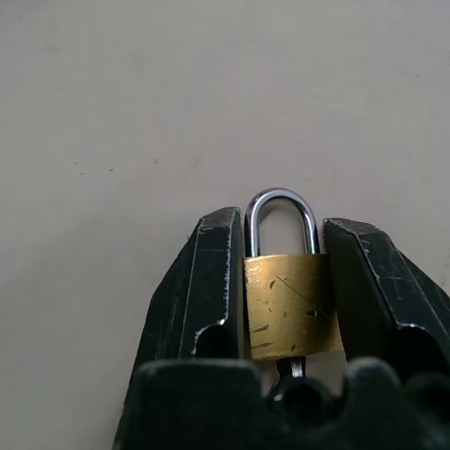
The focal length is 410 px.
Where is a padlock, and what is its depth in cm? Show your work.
Location: (290, 296)
Opposite edges: (283, 188), (296, 356)
Size in the image = √((296 - 283)² + (356 - 188)²) = 169 px
Actual size ≈ 4.1 cm
Distance = focal length · actual size / size in the image = 410 · 4.1 / 169 = 9.9 cm
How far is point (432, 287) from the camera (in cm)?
7.0
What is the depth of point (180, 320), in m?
0.063
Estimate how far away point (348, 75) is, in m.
0.123
